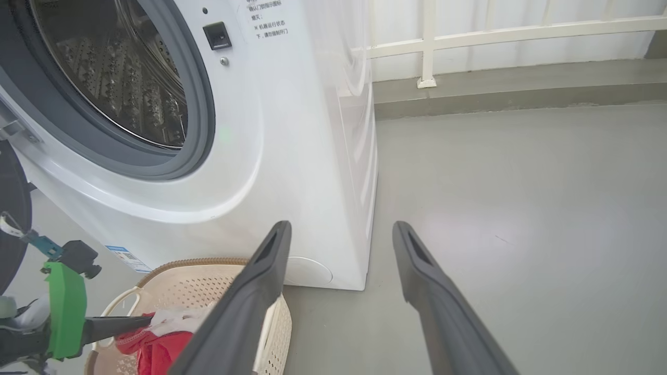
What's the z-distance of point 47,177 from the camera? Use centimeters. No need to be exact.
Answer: Depth: 42cm.
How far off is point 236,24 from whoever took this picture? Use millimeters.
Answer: 223mm from the camera.
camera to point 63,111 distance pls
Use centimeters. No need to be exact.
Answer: I'd estimate 37cm.
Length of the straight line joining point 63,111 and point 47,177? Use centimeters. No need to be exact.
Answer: 13cm
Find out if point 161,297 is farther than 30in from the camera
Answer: no
